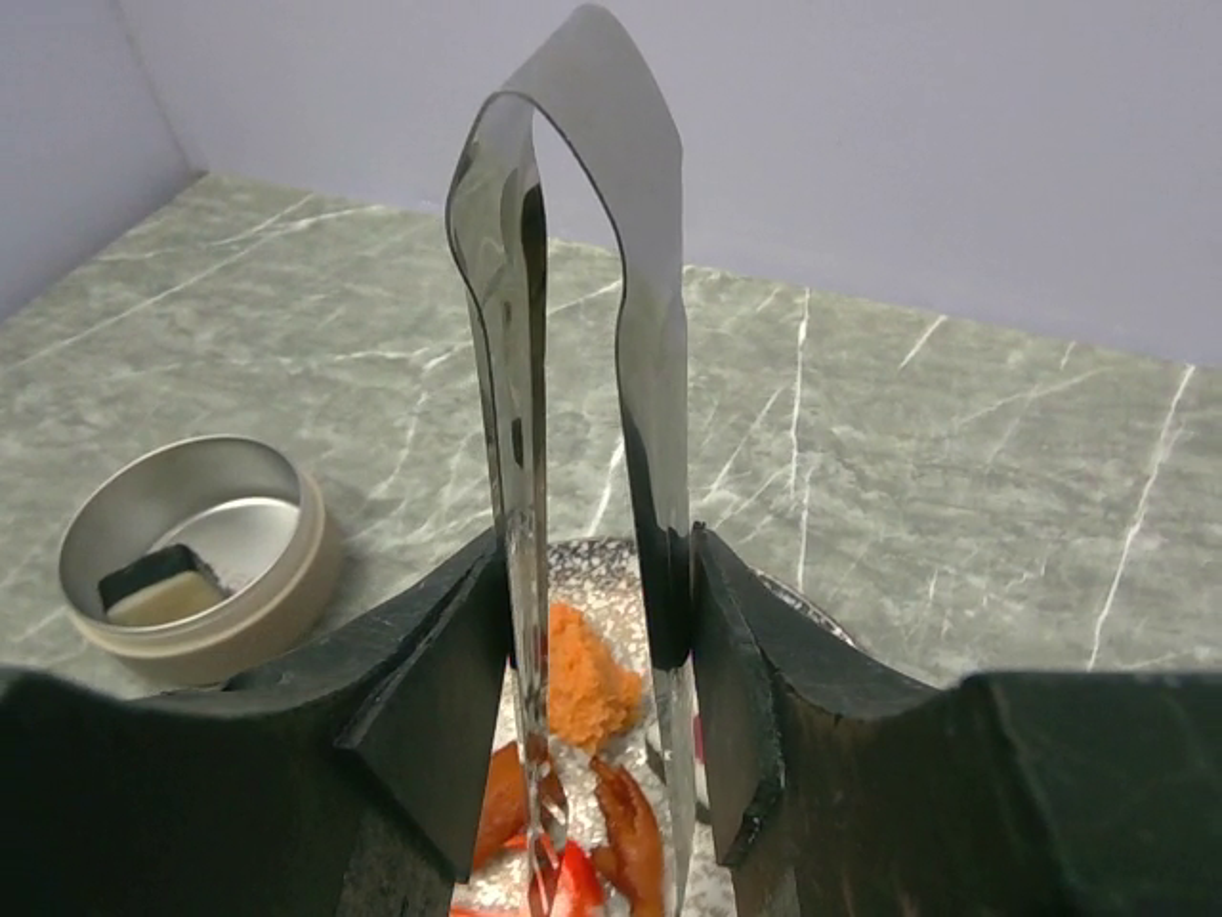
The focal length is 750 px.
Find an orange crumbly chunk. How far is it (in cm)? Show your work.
Position in the image: (592, 692)
Edge pixels: (594, 631), (594, 751)
Span in the image = 751 - 631 = 120 px
True span ≈ 4.9 cm
Depth = focal length * true span / span in the image = 750 * 4.9 / 120 = 30.6 cm
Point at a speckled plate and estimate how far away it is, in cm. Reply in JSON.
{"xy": [596, 577], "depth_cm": 36.3}
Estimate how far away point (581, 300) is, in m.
0.523
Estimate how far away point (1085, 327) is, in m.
0.476
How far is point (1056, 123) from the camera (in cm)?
40.5
